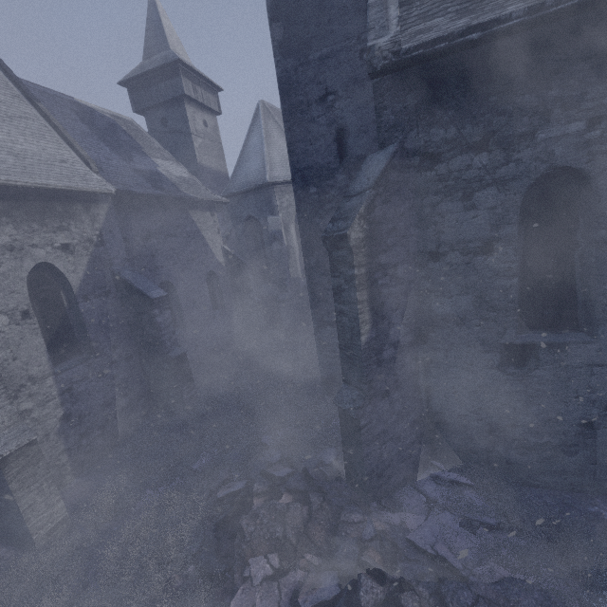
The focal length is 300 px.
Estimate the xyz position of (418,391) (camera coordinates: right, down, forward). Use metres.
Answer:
(2.14, 1.63, 5.64)

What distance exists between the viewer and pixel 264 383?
10367 mm

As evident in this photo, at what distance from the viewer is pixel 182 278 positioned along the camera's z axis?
12305 millimetres

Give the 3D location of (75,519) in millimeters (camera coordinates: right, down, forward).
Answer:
(-4436, 4196, 5902)

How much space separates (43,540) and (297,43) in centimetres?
1173

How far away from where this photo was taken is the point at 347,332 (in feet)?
16.2

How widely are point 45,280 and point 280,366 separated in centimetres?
752

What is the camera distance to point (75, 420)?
7785 millimetres

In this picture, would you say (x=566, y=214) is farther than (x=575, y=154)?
Yes

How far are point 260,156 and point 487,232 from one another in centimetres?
1288

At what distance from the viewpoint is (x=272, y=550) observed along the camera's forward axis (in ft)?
14.9

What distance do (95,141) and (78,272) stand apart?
5.84 metres

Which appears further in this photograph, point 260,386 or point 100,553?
point 260,386

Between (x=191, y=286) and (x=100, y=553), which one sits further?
(x=191, y=286)

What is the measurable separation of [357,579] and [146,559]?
3424 mm

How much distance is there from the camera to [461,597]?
12.0ft

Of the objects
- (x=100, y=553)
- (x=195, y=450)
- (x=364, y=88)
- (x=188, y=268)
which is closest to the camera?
(x=100, y=553)

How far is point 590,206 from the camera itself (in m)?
4.32

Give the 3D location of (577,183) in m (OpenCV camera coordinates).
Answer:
(4.06, -1.78, 4.50)

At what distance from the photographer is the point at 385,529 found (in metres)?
4.72

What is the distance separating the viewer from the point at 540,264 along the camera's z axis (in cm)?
490

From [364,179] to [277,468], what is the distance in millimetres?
5718

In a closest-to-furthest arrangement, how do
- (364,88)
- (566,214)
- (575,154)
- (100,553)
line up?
(575,154)
(566,214)
(100,553)
(364,88)
